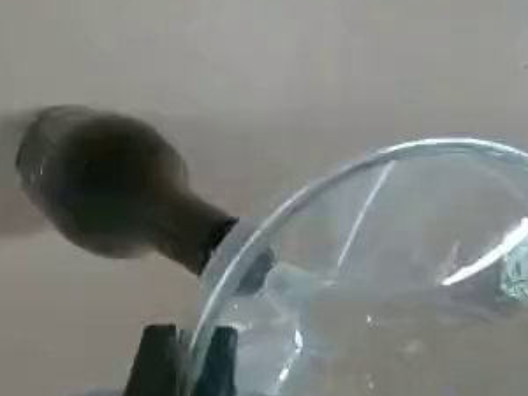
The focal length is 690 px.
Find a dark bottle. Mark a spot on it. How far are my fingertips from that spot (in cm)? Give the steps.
Where the fingertips would meet: pixel (192, 363), depth ≈ 15.6 cm
Dark bottle: pixel (106, 176), depth ≈ 36.5 cm
Ahead = object depth − fingertip depth = 36.5 − 15.6 = 20.9 cm
Right of the fingertips ≈ -5.7 cm
Down from the fingertips ≈ -3.2 cm
Distance = √(ahead² + right² + down²) = √(20.9² + (-5.7)² + (-3.2)²) = 21.9 cm
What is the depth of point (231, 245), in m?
0.14
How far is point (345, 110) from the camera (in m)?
0.62
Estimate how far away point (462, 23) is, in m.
0.67
